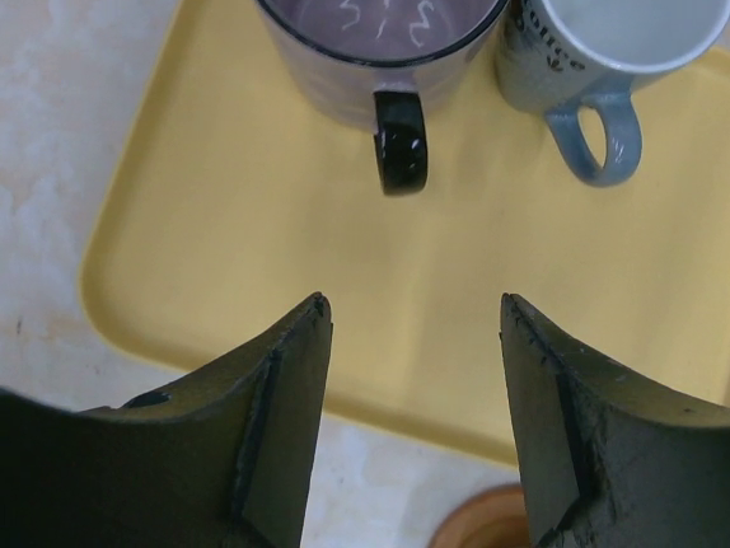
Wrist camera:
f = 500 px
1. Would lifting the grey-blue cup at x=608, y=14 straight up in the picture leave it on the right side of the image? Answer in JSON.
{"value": "yes"}
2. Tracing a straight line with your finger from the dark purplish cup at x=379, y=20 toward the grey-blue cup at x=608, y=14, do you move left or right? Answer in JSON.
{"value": "right"}
